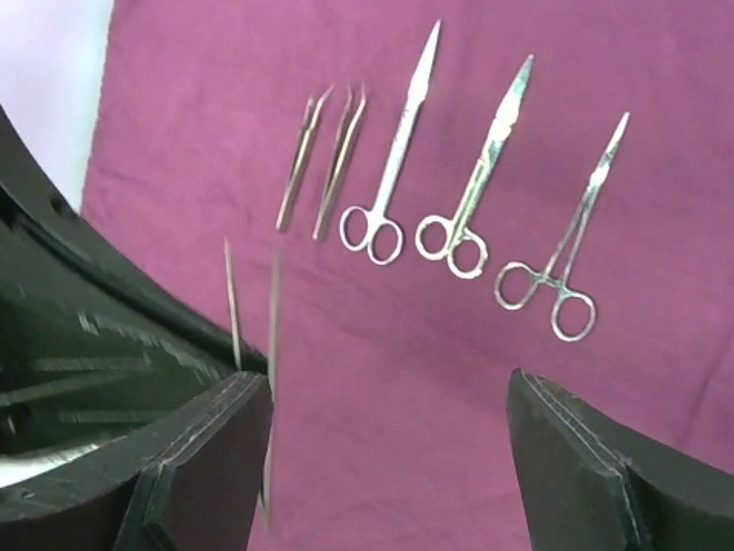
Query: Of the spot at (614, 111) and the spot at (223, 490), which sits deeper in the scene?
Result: spot at (614, 111)
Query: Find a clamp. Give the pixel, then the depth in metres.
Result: (570, 236), 0.339 m
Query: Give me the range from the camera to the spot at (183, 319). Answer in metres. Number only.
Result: 0.181
